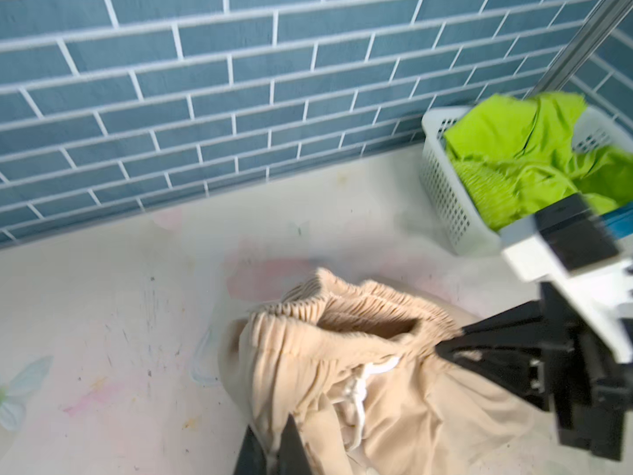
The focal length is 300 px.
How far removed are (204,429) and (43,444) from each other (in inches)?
7.72

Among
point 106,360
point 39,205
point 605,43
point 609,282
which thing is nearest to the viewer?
point 609,282

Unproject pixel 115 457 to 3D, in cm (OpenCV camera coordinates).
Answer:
(-24.3, 25.0, 31.4)

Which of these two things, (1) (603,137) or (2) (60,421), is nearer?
(2) (60,421)

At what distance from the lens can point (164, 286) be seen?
0.432 metres

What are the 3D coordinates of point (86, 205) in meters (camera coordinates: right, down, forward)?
(-0.398, -0.052, 0.459)

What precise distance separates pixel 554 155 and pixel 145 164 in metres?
0.728

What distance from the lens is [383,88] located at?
0.560 meters

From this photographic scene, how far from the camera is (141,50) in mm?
332

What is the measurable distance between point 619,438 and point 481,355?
80mm

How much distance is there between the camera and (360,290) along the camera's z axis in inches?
6.72

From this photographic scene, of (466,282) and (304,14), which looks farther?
(466,282)

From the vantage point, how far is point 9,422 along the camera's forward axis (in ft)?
1.001

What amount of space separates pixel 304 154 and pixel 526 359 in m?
0.465

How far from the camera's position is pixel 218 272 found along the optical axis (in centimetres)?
46.2

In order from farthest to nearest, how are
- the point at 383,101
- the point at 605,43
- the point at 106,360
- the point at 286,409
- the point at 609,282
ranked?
the point at 605,43 > the point at 383,101 > the point at 106,360 > the point at 609,282 > the point at 286,409

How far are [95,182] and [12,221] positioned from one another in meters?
0.153

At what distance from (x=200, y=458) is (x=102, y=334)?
0.212m

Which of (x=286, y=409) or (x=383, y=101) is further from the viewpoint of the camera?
(x=383, y=101)

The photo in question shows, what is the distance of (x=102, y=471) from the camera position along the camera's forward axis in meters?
0.305

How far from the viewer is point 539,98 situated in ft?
2.031

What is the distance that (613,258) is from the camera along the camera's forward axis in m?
0.192

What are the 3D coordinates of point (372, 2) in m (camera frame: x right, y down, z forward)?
(0.068, -0.287, 0.423)
